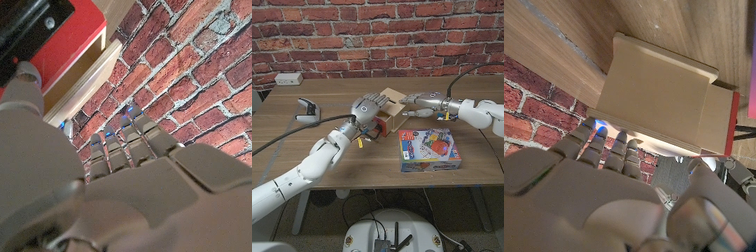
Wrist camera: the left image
* **the point at <64, 92>/the point at <11, 48> closer to camera:** the point at <11, 48>
* **the point at <100, 121> observed depth:** 734 mm
* **the red-fronted drawer @ <70, 41> depth estimate:** 120 mm
* **range to the point at <41, 17>:** 110 mm
* **the point at <61, 33> depth estimate:** 117 mm
